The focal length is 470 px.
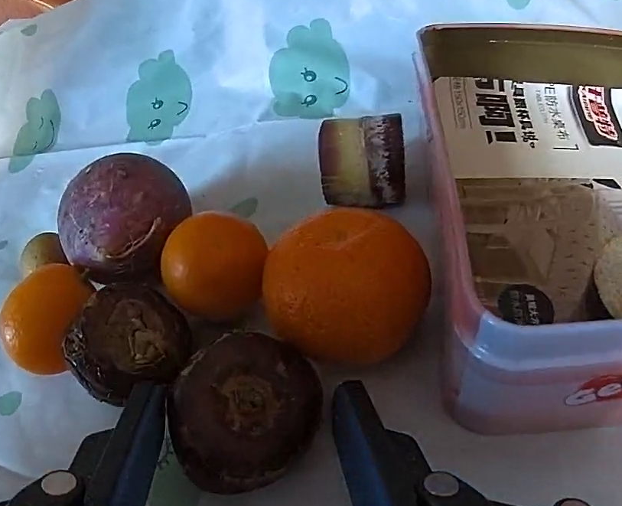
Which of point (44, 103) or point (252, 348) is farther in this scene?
point (44, 103)

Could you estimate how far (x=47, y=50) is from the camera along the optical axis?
0.888ft

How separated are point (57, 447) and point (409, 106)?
0.694 feet

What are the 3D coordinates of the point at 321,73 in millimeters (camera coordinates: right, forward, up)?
(8, 234, 93)

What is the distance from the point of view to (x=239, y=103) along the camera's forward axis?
244 mm

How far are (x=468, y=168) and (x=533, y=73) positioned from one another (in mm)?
64

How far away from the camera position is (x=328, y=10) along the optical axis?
22.9 centimetres

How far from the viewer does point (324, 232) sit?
0.128 meters

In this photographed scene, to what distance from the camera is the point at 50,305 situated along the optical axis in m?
0.136

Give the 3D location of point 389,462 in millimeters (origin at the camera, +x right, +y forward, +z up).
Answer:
(15, 80, -38)

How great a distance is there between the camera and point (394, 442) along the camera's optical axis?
8.8 centimetres

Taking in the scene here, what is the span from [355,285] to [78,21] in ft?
0.945

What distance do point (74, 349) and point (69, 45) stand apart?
24.6 centimetres

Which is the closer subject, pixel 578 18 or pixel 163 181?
pixel 163 181

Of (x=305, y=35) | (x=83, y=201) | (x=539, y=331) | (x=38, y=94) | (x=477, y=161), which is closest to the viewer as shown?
(x=539, y=331)

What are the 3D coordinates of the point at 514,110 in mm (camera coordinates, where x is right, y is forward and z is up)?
(94, 194, 65)

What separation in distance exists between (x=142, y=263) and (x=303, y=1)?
0.174 meters

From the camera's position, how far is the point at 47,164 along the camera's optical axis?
0.252m

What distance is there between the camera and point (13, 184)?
0.811ft

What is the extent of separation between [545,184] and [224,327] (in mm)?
134

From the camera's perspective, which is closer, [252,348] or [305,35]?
[252,348]

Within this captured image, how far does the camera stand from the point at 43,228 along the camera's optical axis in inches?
8.33

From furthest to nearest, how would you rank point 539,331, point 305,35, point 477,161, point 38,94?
point 38,94 → point 305,35 → point 477,161 → point 539,331
